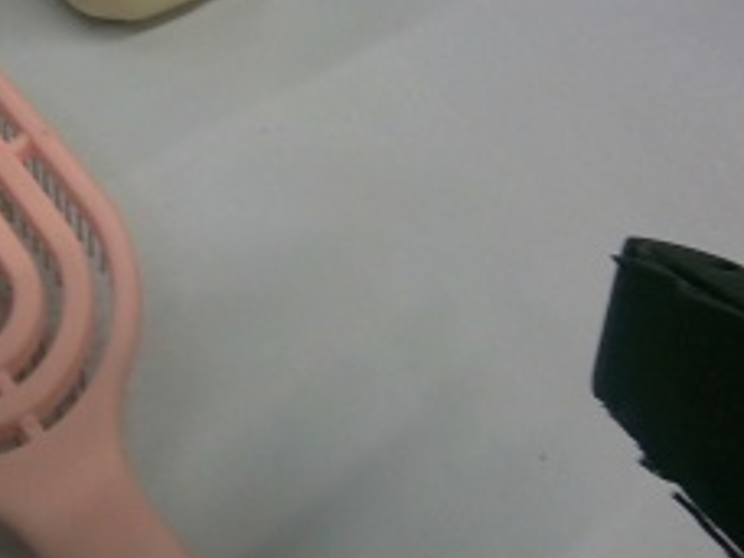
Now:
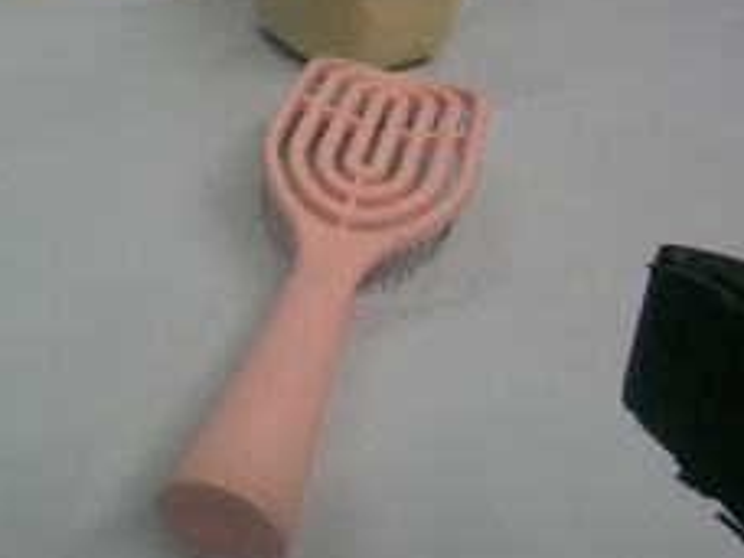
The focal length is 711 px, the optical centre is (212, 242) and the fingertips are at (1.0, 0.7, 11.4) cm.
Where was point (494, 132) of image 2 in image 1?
[342, 104]
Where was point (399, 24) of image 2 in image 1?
out of view
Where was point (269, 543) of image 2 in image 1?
out of view
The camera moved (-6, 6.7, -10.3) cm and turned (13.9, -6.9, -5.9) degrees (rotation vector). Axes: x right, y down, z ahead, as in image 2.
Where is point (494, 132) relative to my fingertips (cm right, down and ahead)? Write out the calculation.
Same point in image 1: (342, 104)
Lens distortion: small
Without the rotation = (342, 104) rotated by (-13.9, 6.9, 5.9) degrees = (435, 295)
Shift in y = 295 - 132 = 163 px
Pixels from centre = 295 - 242 = 53 px
Depth = (focal length * move down - pixels from centre * move ahead) / shift = (711 * 6.7 - 53 * (-10.3)) / 163 = (4763.7 - (-545.9)) / 163 = 5309.6 / 163 = 32.6 cm
Right of the camera = (x - centre x) * depth / focal length = (494 - 212) * 32.6 / 711 = 12.9 cm
Down from the camera = (y - centre y) * depth / focal length = (132 - 242) * 32.6 / 711 = -5.0 cm
Offset = (right, down, depth) - fingertips = (12.9, -5.0, 32.6) - (1.0, 0.7, 11.4) = (11.9, -5.7, 21.2) cm
Would closing now pinch that exact spot? no
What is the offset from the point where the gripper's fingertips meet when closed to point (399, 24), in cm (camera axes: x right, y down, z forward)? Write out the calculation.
Same point in image 1: out of view, so can't triangulate
Depth by eye: about 33.3 cm
Right of the camera = (x - centre x) * depth / focal length = (399 - 212) * 33.3 / 711 = 8.8 cm
Down from the camera = (y - centre y) * depth / focal length = (24 - 242) * 33.3 / 711 = -10.2 cm
Offset = (right, down, depth) - fingertips = (8.8, -10.2, 33.3) - (1.0, 0.7, 11.4) = (7.8, -10.9, 21.9) cm
Would closing now pinch that exact spot? no
